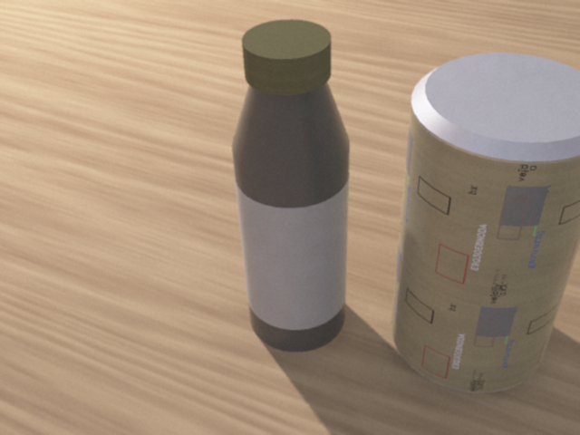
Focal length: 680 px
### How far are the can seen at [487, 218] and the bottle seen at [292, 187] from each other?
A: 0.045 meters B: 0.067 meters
B

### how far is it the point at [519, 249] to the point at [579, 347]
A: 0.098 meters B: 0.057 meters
A

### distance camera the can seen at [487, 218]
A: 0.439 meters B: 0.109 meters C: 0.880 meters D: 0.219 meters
D

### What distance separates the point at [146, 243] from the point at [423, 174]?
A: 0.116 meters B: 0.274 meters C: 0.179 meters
C

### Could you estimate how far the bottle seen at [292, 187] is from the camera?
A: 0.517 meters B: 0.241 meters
B

